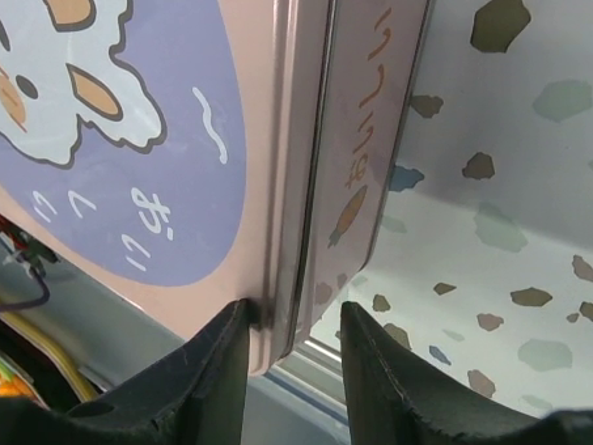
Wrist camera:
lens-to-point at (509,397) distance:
21 centimeters
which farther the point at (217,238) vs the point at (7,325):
The point at (7,325)
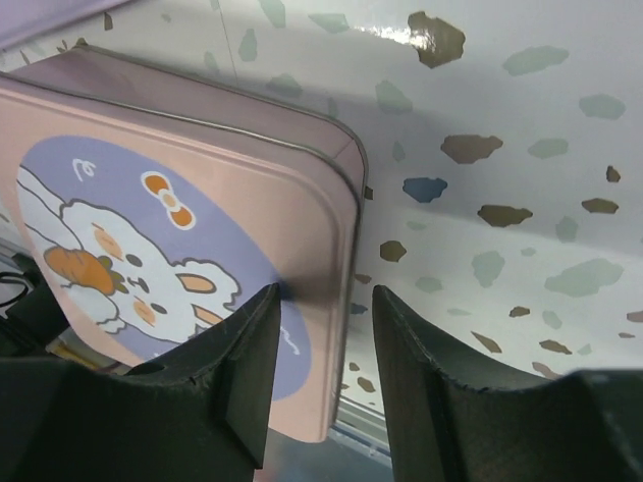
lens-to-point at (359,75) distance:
15 centimeters
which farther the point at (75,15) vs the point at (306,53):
The point at (75,15)
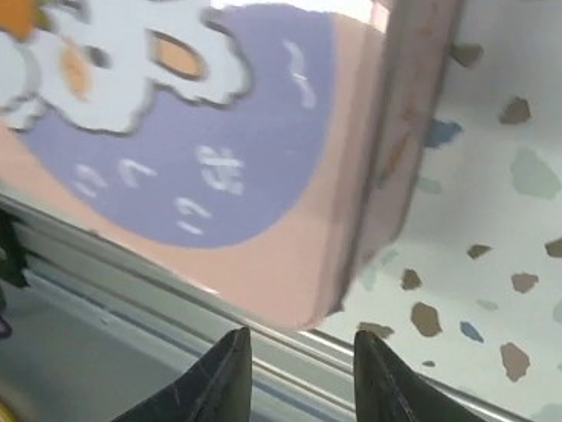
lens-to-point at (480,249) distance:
23 centimeters
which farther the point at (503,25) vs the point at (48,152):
The point at (48,152)
